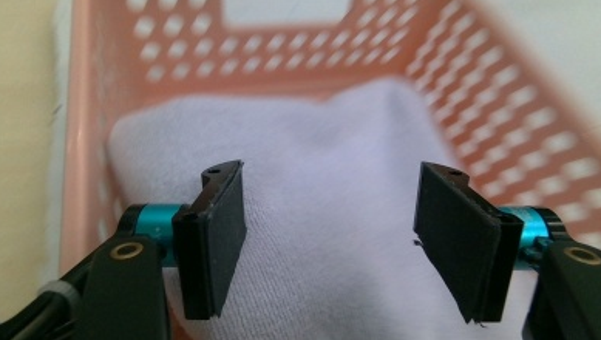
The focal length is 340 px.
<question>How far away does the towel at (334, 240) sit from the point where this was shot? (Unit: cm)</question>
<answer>18.1cm.</answer>
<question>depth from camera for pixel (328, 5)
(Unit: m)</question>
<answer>0.315m.</answer>
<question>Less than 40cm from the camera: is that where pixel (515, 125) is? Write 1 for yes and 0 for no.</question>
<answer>1</answer>
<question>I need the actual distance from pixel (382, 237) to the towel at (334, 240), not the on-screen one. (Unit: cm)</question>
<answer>2.9cm.</answer>
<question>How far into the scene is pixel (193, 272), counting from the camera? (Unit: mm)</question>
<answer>72mm.</answer>
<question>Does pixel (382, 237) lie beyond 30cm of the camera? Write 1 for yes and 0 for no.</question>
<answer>0</answer>
